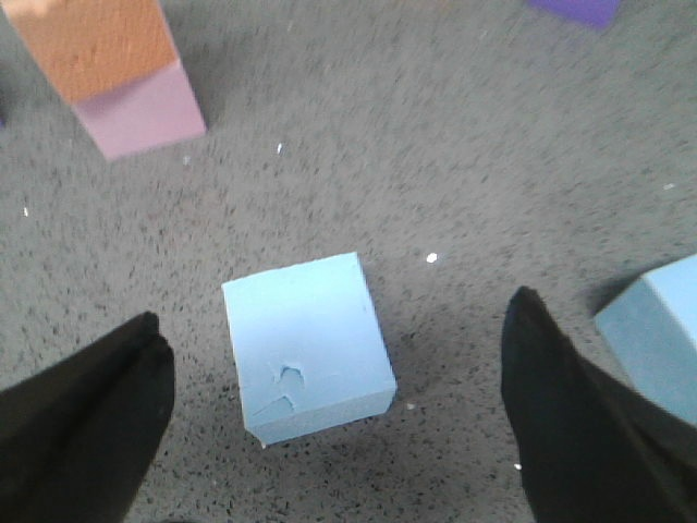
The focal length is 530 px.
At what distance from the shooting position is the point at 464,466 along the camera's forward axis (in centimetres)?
24.9

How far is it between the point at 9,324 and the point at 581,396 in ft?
0.947

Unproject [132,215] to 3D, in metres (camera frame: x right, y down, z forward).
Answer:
(-0.125, -0.013, 0.310)

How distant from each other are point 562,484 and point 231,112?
0.308m

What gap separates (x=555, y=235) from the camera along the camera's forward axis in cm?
30.7

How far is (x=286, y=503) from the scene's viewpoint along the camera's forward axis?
0.241 m

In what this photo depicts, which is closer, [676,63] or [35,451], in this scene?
[35,451]

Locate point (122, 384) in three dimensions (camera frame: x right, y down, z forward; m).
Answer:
(-0.036, 0.023, 0.085)

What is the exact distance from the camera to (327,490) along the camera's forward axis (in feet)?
0.798

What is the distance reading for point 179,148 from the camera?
0.334m

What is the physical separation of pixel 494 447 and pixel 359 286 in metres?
0.104

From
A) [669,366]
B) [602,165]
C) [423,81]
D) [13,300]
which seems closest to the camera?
[669,366]

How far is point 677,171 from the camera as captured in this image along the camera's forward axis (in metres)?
0.329

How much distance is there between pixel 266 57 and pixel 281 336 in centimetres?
22.9

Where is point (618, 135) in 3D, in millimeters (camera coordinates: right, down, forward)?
(171, -65, 342)

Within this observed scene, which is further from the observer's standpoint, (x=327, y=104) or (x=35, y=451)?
(x=327, y=104)

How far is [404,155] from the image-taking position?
33.3 centimetres

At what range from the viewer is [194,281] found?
0.291m

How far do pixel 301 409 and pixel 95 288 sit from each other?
0.494 feet

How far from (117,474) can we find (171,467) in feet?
0.595

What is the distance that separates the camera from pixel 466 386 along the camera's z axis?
266 millimetres

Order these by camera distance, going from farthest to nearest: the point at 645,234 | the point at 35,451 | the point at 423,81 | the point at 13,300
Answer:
1. the point at 423,81
2. the point at 645,234
3. the point at 13,300
4. the point at 35,451

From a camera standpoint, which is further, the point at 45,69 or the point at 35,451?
the point at 45,69
